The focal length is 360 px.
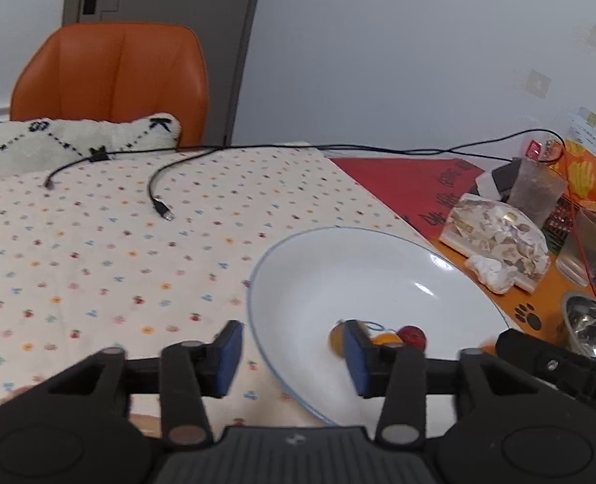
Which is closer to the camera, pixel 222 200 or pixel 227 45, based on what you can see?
pixel 222 200

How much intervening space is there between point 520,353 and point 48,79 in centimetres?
90.9

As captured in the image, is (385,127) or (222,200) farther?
(385,127)

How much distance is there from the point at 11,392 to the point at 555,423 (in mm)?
256

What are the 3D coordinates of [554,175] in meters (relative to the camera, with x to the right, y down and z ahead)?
(0.368, -0.096, 0.419)

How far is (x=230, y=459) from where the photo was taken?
53 mm

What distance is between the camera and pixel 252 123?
1631 mm

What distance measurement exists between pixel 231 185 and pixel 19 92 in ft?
1.999

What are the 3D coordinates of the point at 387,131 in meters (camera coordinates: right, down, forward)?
(0.266, -0.328, 1.027)

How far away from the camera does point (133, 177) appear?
39.1 centimetres

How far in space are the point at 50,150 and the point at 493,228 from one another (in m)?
0.768

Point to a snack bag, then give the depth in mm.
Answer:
[493, 234], 381 mm

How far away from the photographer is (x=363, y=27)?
100.7cm

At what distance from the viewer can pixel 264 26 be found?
4.678ft

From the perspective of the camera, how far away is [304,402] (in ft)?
0.558

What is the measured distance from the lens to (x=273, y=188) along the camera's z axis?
43.1 centimetres

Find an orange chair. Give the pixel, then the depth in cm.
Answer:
[113, 78], 69.8 cm

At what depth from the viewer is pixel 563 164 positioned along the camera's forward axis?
58.2cm

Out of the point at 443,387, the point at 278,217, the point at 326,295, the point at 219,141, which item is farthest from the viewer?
the point at 219,141
